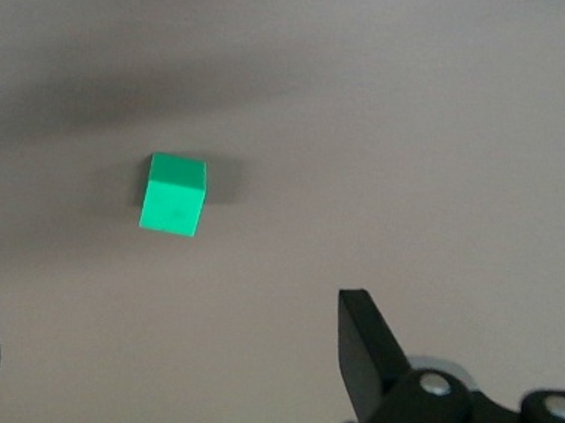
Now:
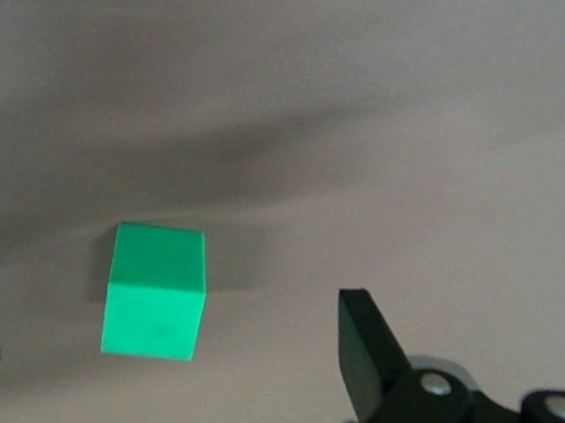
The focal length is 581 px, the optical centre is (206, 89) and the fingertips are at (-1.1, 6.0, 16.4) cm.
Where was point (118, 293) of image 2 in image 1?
[152, 187]
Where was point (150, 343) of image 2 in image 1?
[169, 222]
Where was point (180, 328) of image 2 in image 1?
[188, 212]
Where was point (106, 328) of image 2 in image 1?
[143, 209]
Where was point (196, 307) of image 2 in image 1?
[199, 199]
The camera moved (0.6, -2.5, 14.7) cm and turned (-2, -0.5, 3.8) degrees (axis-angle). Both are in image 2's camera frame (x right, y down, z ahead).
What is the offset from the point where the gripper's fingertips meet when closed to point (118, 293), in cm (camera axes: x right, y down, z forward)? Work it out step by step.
In image 1: (152, 187)
Lens distortion: small
With the camera's turn undone = (152, 187) rotated by (2, 0.5, -3.8) degrees = (163, 169)
Disparity in y = 169 - 293 = -124 px
Pixels from centre = 169 - 89 = 80 px
Depth = (focal length · move down - pixels from centre · move ahead) / disparity = (581 · (-2.5) - 80 · 14.7) / (-124) = (-1452.5 - 1176) / (-124) = -2628.5 / (-124) = 21.2 cm
Right of the camera = (x - centre x) · depth / focal length = (118 - 206) · 21.2 / 581 = -3.2 cm
Down from the camera = (y - centre y) · depth / focal length = (293 - 89) · 21.2 / 581 = 7.4 cm
Offset = (right, down, depth) - fingertips = (-3.2, 7.4, 21.2) - (-1.1, 6.0, 16.4) = (-2.1, 1.4, 4.8) cm
Between the fingers? no
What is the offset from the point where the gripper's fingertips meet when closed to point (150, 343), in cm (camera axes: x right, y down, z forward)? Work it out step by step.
In image 1: (169, 222)
Lens distortion: small
With the camera's turn undone = (169, 222) rotated by (2, 0.5, -3.8) degrees = (182, 203)
Disparity in y = 203 - 343 = -140 px
Pixels from centre = 203 - 89 = 114 px
Depth = (focal length · move down - pixels from centre · move ahead) / disparity = (581 · (-2.5) - 114 · 14.7) / (-140) = (-1452.5 - 1675.8) / (-140) = -3128.3 / (-140) = 22.3 cm
Right of the camera = (x - centre x) · depth / focal length = (150 - 206) · 22.3 / 581 = -2.1 cm
Down from the camera = (y - centre y) · depth / focal length = (343 - 89) · 22.3 / 581 = 9.7 cm
Offset = (right, down, depth) - fingertips = (-2.1, 9.7, 22.3) - (-1.1, 6.0, 16.4) = (-1.0, 3.7, 5.9) cm
Between the fingers? no
